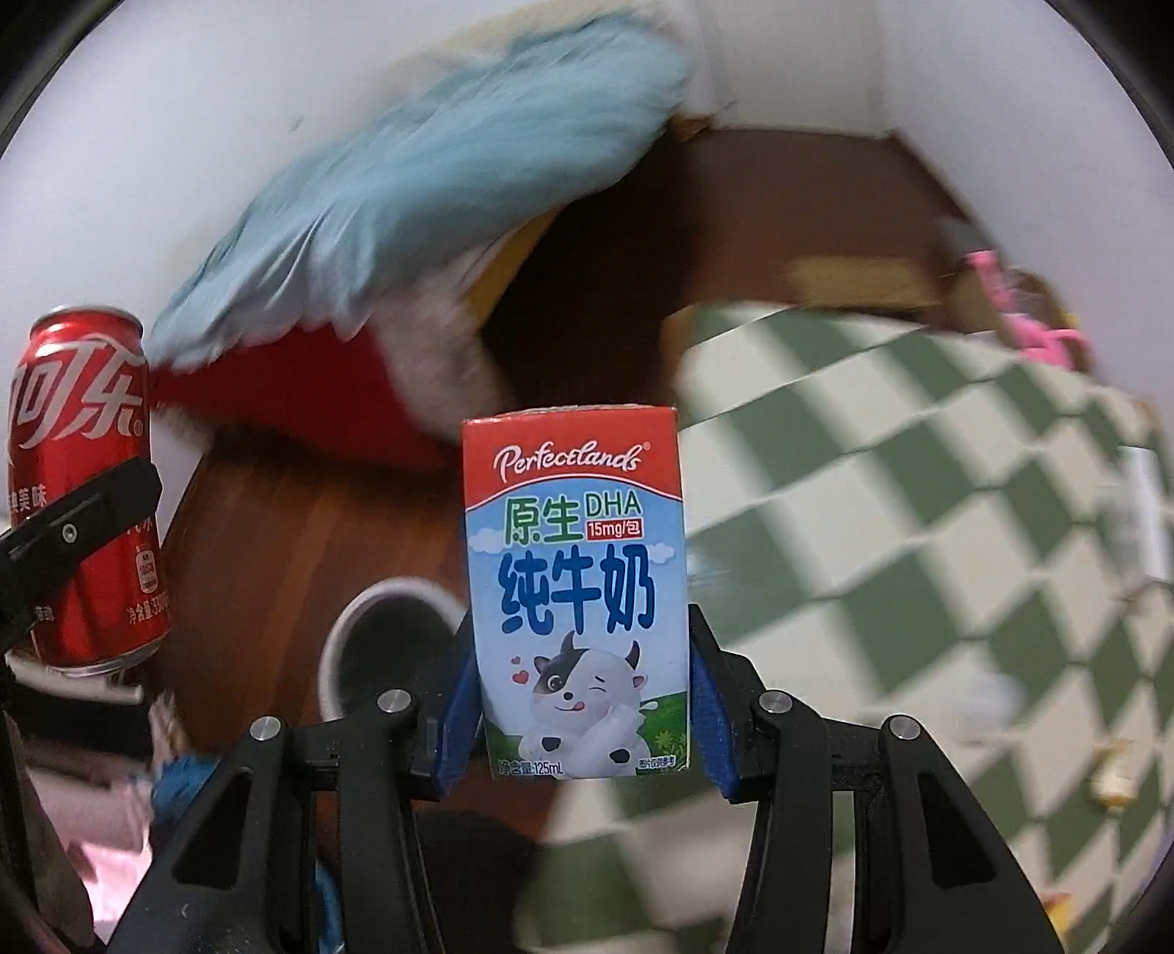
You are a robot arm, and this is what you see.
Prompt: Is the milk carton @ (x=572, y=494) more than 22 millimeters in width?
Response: Yes

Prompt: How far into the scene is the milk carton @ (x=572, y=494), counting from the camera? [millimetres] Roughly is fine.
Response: 100 millimeters

